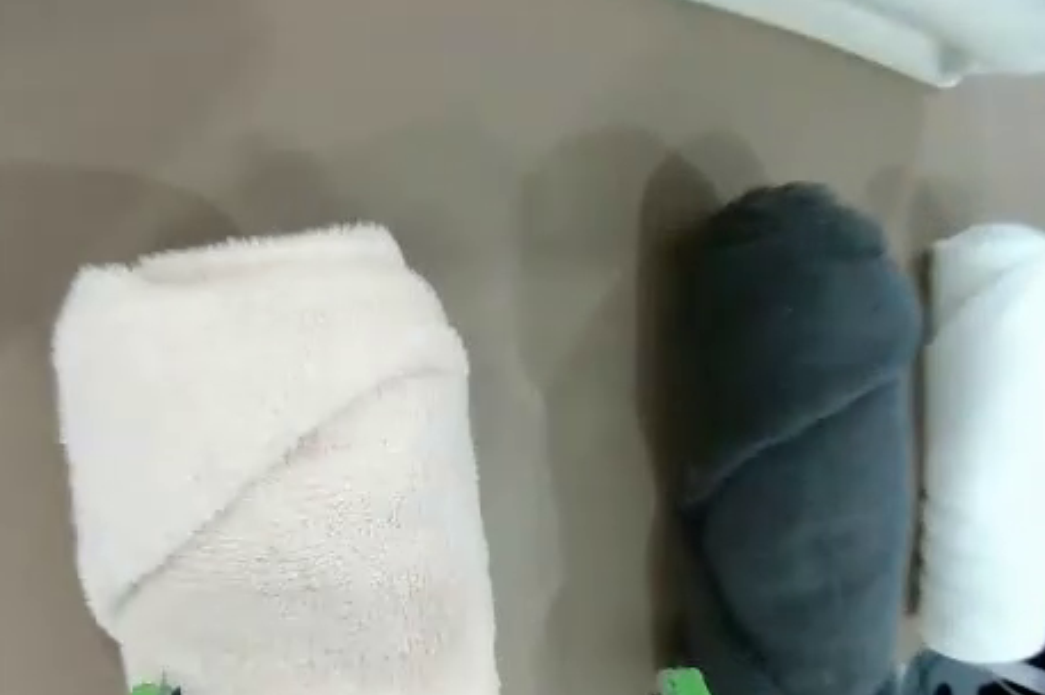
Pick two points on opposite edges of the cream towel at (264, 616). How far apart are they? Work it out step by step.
Actual span: about 7.4 cm
Edge pixels: (113, 633), (488, 593)
Apparent span = sqrt((488 - 113)^2 + (633 - 593)^2) = 377 px
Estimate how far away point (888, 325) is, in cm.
21.0
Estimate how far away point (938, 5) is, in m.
0.213
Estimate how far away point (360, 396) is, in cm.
14.2
